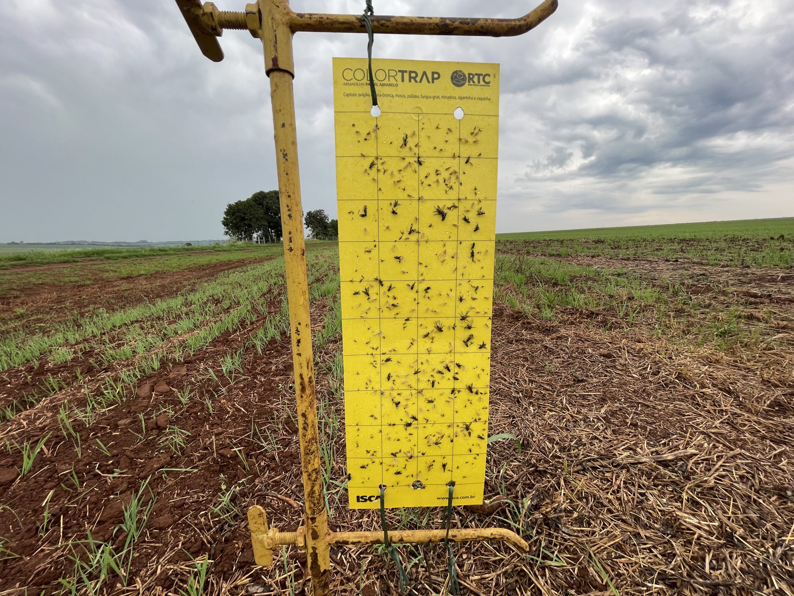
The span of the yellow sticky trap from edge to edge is 10.1 cm.
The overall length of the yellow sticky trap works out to 29.6 cm.
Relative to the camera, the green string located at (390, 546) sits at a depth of 27.2 cm.
